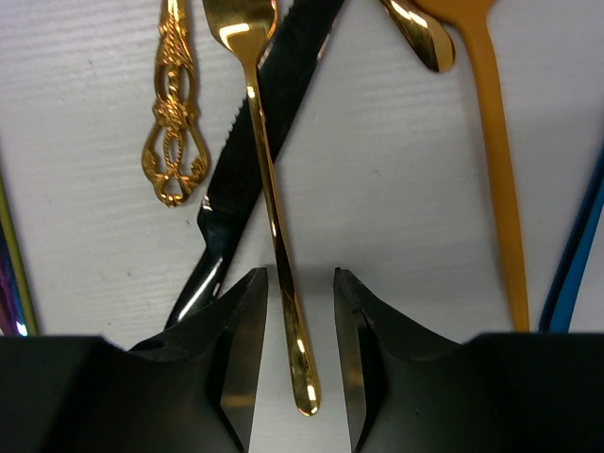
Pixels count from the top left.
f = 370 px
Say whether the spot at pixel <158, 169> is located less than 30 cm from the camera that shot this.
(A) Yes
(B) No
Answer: A
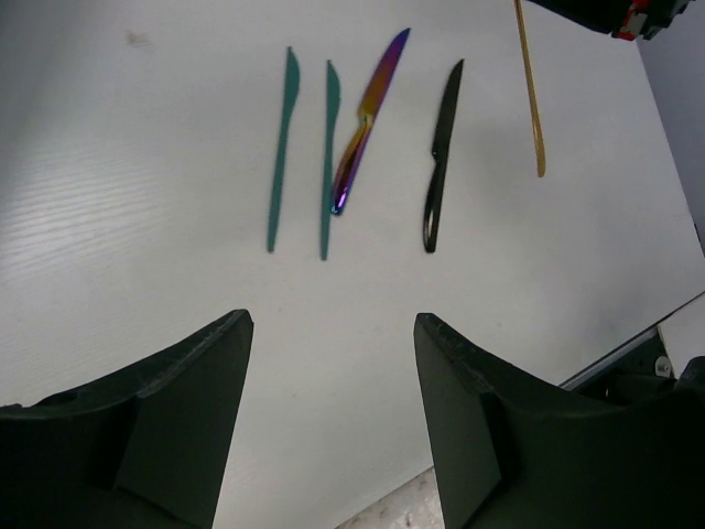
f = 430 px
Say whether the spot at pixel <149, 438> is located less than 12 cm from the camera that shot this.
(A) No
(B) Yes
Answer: B
